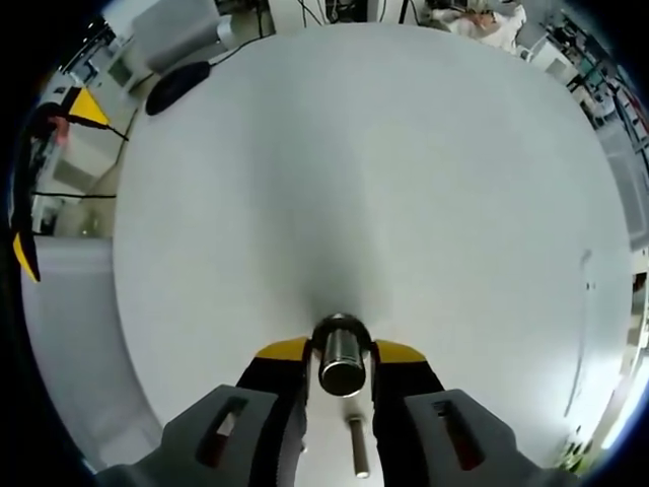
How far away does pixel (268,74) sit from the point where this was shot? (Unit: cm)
Approximately 17.5 cm.
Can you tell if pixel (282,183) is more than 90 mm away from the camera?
Yes
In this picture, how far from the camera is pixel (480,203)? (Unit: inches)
5.8 in from the camera.
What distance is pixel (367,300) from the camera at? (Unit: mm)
Somewhere near 141 mm.
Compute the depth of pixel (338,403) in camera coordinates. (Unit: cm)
Pixel (338,403) sits about 13.1 cm away.
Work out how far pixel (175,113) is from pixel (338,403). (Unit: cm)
Approximately 35.4 cm.
